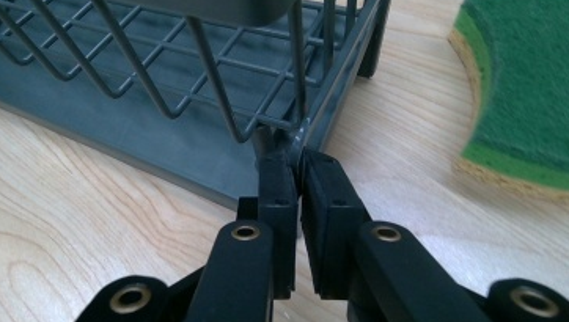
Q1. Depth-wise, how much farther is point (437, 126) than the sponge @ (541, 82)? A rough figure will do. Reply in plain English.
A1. 3 centimetres more distance.

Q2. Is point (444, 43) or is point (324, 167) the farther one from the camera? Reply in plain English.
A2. The more distant is point (444, 43).

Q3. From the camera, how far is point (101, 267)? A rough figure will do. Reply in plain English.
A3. The depth is 14 centimetres.

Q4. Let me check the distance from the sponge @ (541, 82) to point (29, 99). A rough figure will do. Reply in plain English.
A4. The distance is about 23 centimetres.

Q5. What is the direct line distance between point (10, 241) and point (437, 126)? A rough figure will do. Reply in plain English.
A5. roughly 20 centimetres

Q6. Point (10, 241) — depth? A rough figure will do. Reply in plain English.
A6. 15 centimetres or so.

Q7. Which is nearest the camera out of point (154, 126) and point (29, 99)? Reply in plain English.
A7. Point (154, 126), by the look of it.

